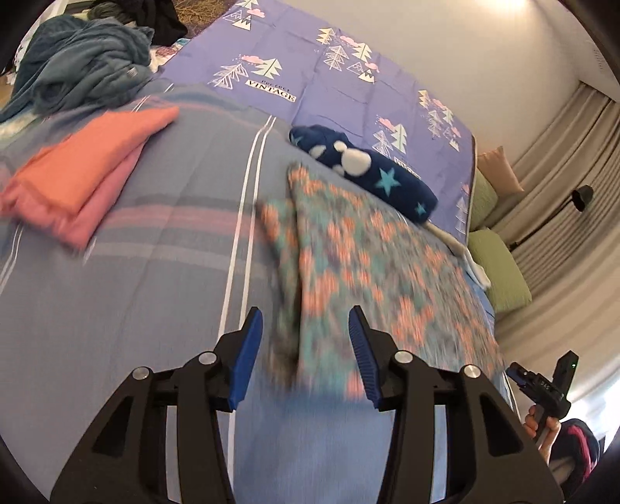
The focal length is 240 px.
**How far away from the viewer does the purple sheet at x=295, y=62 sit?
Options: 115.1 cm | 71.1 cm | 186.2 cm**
71.1 cm

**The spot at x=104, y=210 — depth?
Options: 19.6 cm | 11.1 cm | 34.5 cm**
19.6 cm

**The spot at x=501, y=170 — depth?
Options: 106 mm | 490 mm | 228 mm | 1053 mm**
1053 mm

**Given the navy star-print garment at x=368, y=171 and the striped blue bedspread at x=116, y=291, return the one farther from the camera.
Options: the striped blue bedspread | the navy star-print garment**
the navy star-print garment

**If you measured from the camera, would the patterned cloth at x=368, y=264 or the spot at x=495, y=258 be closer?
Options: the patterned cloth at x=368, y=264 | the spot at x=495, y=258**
the patterned cloth at x=368, y=264

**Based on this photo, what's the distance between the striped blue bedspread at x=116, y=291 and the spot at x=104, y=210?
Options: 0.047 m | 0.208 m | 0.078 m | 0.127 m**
0.127 m

